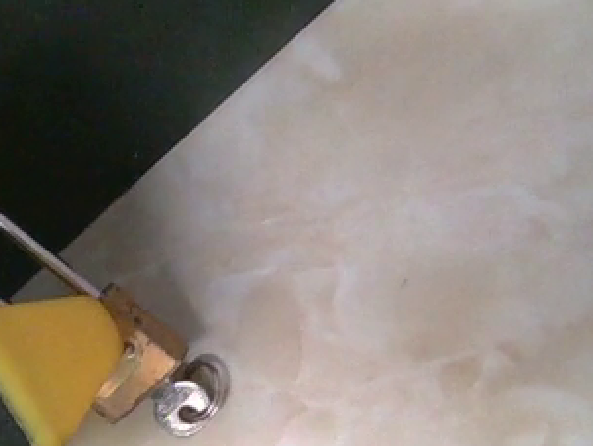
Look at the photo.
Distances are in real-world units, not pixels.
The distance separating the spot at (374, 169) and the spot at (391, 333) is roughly 38 mm.
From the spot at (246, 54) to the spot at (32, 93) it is 56 mm.
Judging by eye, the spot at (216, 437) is 192 mm from the camera.
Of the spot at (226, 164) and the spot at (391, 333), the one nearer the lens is the spot at (391, 333).
